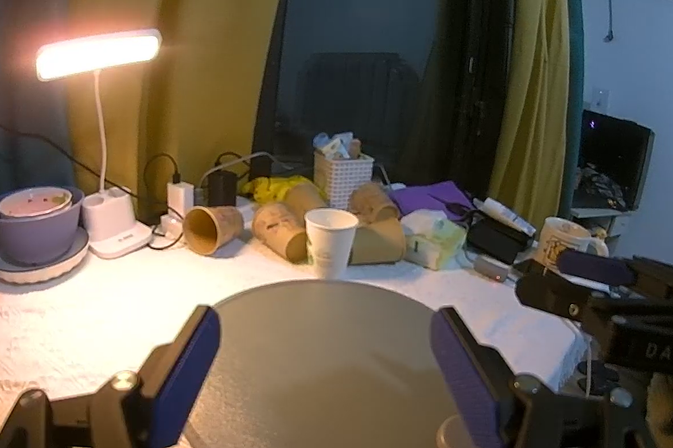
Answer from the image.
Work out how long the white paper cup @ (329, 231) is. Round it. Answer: 10 cm
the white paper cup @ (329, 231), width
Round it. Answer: 6 cm
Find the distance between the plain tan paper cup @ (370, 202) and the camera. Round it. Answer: 66 cm
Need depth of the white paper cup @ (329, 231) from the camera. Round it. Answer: 44 cm
